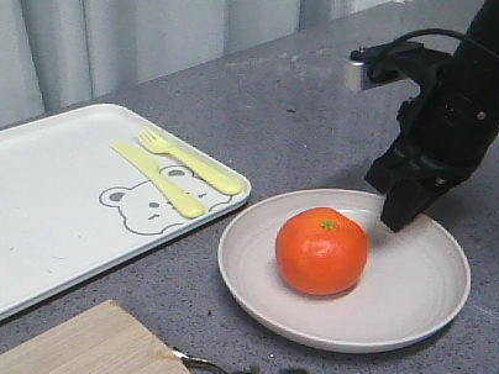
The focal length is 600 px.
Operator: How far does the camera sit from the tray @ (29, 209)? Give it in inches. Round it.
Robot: around 22 inches
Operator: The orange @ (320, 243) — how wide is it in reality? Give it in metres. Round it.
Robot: around 0.07 metres
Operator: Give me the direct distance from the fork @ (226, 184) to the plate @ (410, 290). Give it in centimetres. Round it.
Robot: around 21 centimetres
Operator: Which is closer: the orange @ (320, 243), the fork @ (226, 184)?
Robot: the orange
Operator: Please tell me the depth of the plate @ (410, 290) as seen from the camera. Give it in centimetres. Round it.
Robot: around 49 centimetres
